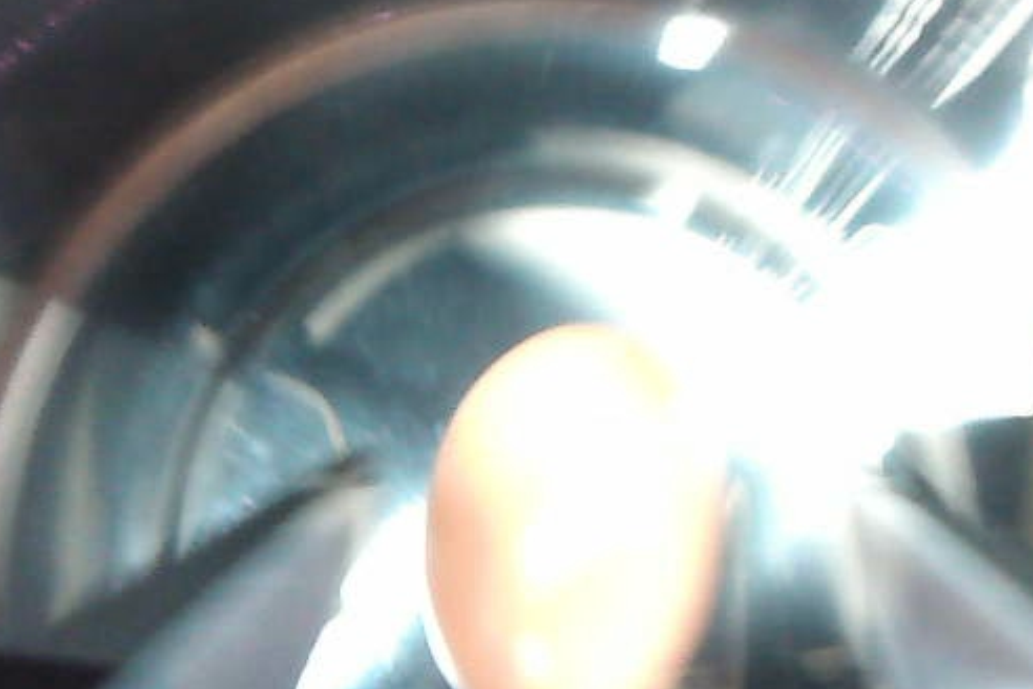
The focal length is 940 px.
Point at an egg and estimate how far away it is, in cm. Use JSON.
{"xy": [576, 553], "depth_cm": 15.1}
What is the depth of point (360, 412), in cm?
19.1
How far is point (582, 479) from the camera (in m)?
0.155
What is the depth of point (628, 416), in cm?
15.9
